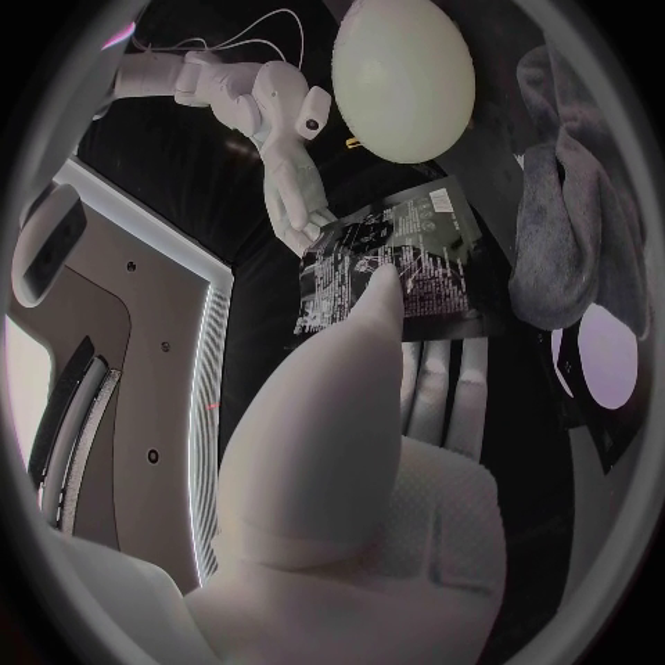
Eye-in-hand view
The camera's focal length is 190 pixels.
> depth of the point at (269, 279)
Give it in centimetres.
112.3 centimetres
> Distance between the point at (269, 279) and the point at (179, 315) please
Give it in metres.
0.716 metres
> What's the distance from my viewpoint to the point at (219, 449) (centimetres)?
106.6 centimetres
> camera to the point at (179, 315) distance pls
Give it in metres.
1.074 metres
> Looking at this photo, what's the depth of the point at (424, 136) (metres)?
0.135 metres
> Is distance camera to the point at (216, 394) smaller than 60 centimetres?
no
